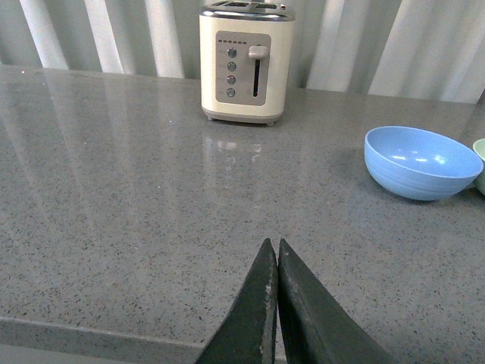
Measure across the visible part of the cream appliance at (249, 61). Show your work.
Physical span ~ 14.1 cm
Edges: (200, 57), (288, 65)
Span in pixels = sqrt((288 - 200)**2 + (65 - 57)**2) = 88 px
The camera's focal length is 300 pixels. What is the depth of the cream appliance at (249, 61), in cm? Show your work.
Distance = focal length * physical span / span in pixels = 300 * 14.1 / 88 = 48.1 cm
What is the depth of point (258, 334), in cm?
6.1
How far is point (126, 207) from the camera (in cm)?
33.6
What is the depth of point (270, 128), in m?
0.539
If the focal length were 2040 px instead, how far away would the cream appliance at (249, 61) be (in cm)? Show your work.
Distance = focal length * physical span / span in pixels = 2040 * 14.1 / 88 = 326.9 cm
